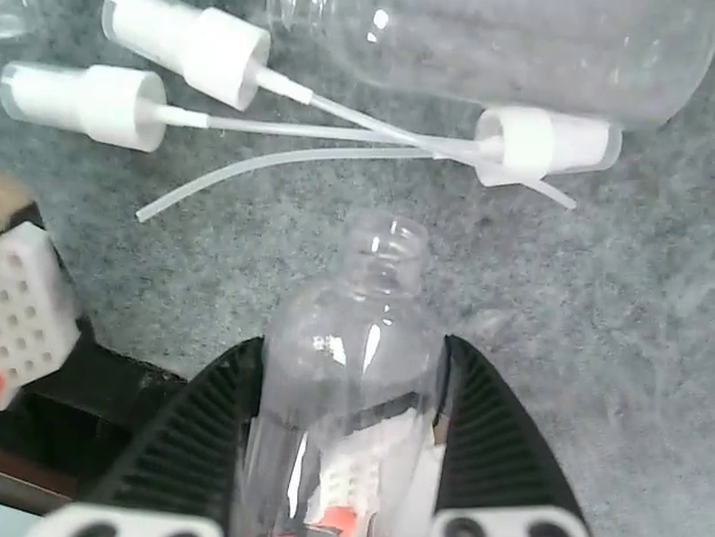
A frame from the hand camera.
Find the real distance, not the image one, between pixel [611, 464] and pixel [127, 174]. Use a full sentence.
The vector from pixel [611, 464] to pixel [127, 174] has a length of 0.274m.

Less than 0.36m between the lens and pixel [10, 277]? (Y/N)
Y

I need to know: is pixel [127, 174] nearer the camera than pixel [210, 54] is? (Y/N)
N

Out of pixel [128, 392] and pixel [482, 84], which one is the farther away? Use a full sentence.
When pixel [128, 392] and pixel [482, 84] are compared by camera distance, the farther is pixel [128, 392].

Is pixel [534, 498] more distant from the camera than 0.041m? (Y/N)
Y

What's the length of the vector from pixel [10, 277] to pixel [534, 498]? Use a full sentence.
The direct distance between pixel [10, 277] and pixel [534, 498] works out to 0.194m.

